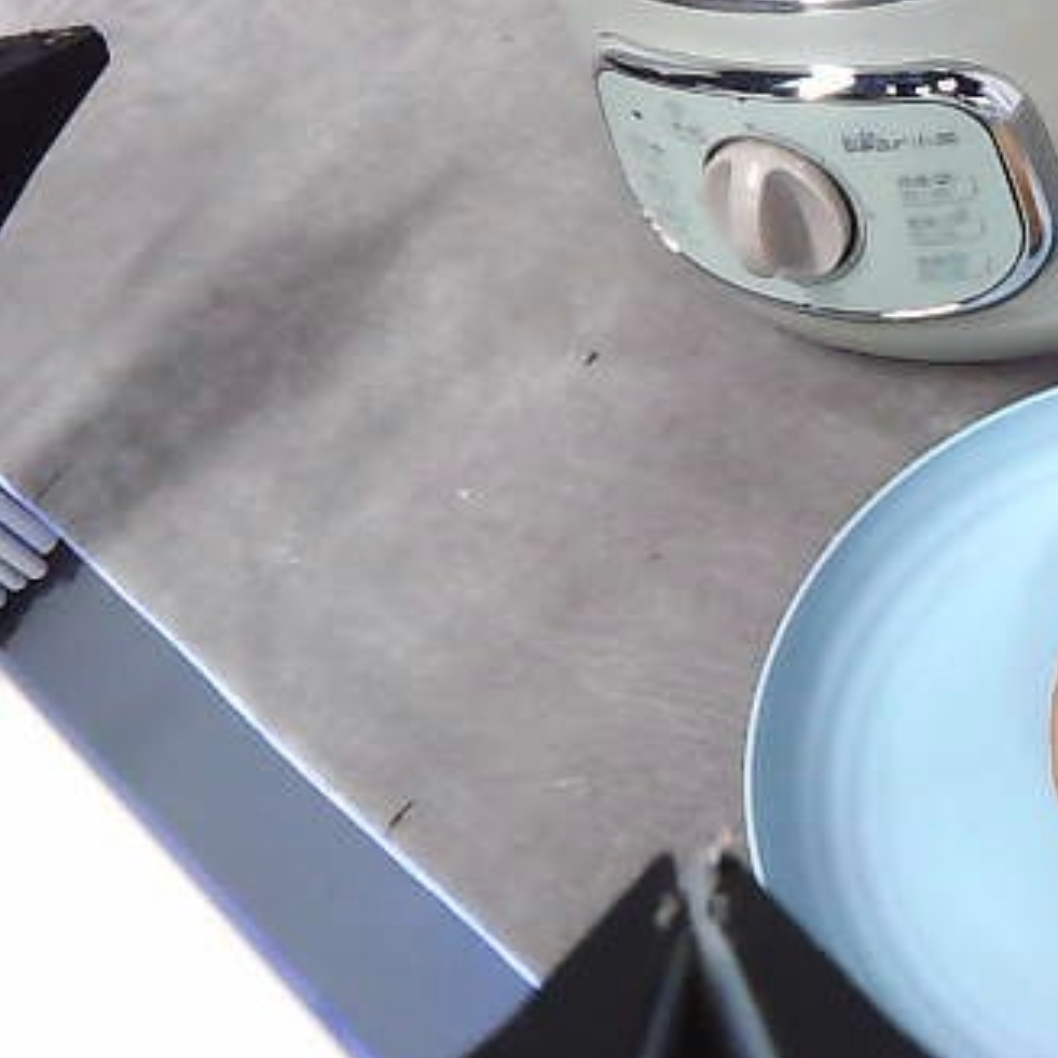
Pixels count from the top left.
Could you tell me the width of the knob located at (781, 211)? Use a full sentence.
The width across the knob located at (781, 211) works out to 39 mm.

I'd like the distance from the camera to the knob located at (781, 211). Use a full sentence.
Relative to the camera, the knob located at (781, 211) sits at a depth of 342 mm.

